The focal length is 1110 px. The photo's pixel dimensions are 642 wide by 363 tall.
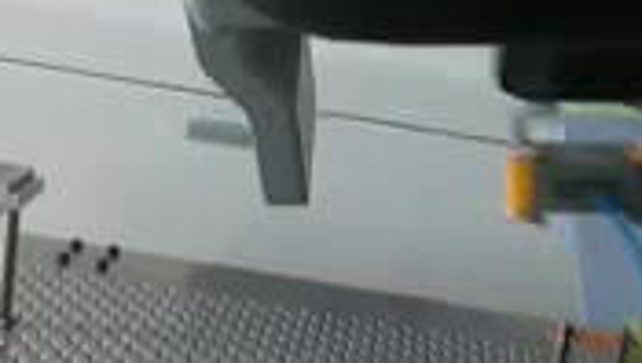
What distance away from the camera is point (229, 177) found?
1.373 m

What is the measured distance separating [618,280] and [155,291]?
1.412 ft

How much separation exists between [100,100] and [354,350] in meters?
0.666

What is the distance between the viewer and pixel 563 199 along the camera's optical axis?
1.389ft

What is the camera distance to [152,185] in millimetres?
1385

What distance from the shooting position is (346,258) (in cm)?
138.7

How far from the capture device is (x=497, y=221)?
1353 mm

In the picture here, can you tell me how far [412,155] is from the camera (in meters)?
1.343

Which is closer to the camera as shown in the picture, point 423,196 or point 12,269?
point 12,269

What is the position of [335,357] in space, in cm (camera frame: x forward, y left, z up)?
(78.1, -1.1, -12.2)

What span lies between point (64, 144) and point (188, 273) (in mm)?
548

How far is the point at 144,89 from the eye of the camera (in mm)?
1348

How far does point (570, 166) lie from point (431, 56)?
1190 millimetres

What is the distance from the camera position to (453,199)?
1352 millimetres

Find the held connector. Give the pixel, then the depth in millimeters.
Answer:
[581, 181], 421 millimeters

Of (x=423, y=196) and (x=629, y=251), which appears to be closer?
(x=629, y=251)

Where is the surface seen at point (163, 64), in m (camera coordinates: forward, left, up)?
(1.412, 0.196, 0.147)
